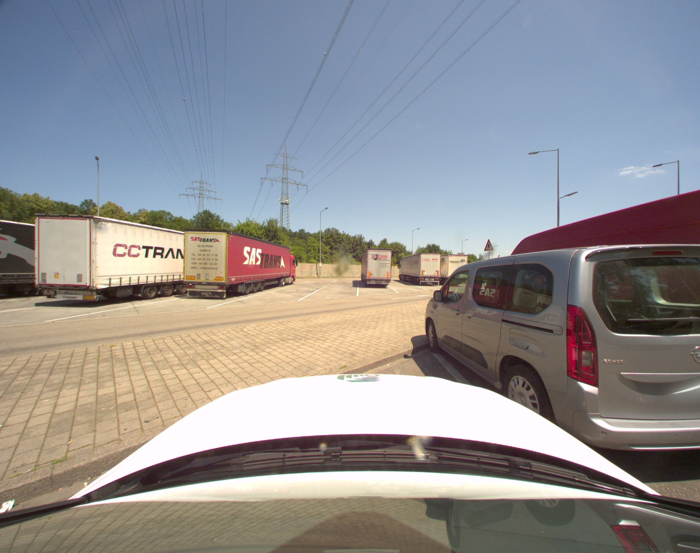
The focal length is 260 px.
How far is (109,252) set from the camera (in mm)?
12135

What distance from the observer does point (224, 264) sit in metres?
14.7

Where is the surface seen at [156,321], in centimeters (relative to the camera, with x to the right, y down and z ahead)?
(-659, 152, 870)

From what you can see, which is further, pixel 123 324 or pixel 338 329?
pixel 123 324

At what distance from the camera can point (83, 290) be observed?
12.9 metres

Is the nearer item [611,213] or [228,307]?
[611,213]

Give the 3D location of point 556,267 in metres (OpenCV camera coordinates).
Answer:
(1.74, -0.06, 2.26)

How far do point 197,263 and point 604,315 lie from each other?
56.1 feet

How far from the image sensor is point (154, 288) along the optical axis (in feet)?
49.2

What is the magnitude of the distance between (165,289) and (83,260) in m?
4.64

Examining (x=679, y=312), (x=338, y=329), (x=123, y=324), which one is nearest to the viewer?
(x=679, y=312)

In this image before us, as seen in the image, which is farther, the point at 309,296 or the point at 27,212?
the point at 27,212

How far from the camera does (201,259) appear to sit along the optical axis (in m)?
15.1

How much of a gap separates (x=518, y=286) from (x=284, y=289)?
21.4 meters

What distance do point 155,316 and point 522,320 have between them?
11.8 m

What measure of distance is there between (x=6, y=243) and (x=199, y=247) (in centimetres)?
894

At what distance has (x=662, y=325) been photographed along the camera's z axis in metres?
1.97

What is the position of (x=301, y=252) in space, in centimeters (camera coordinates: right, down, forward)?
(-1002, -419, 4913)

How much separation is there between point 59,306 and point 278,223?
37.7m

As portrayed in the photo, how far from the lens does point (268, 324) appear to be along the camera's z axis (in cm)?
717

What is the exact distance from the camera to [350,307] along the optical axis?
11908 millimetres

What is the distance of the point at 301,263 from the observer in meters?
48.1

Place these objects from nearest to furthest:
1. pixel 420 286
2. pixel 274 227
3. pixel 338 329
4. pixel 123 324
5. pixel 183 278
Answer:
pixel 338 329, pixel 123 324, pixel 183 278, pixel 420 286, pixel 274 227
